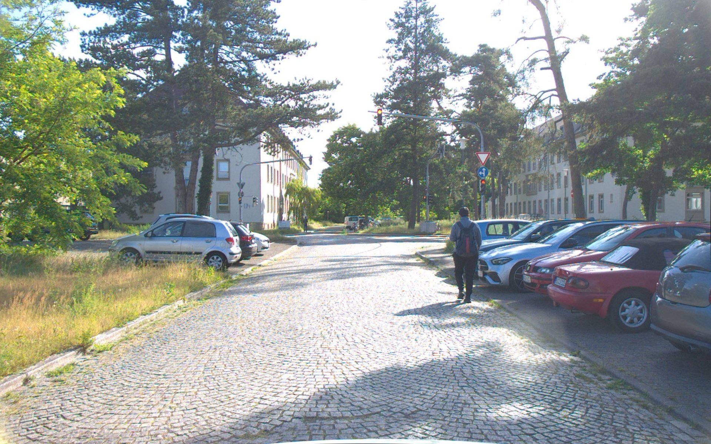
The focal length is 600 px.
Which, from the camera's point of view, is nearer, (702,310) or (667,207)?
(702,310)

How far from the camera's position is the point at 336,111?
1456 inches

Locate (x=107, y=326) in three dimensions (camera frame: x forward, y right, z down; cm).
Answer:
(837, -356, 145)

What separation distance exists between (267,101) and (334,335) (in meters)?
35.8

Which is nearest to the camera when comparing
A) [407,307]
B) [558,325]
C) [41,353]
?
[41,353]

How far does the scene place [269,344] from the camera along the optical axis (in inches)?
291

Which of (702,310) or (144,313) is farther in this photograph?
(144,313)

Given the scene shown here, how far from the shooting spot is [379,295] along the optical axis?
11882mm

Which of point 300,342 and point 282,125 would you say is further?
point 282,125

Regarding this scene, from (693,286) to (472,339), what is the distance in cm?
263

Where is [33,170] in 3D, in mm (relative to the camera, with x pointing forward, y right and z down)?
(16882, -9261, -1305)

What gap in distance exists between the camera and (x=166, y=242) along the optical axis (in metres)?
17.3

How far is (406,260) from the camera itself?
22141 mm

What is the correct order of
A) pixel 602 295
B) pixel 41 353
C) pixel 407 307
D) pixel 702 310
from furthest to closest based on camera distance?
pixel 407 307, pixel 602 295, pixel 41 353, pixel 702 310

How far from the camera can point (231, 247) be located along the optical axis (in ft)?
57.4

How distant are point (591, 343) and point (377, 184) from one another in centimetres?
5155

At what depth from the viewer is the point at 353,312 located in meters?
9.57

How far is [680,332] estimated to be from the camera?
21.1ft

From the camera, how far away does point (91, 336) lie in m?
7.27

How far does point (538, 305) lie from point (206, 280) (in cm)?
761

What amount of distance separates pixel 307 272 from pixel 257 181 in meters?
50.4

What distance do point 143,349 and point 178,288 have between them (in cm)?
491

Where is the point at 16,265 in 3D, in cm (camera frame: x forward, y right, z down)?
(1478, -852, 111)
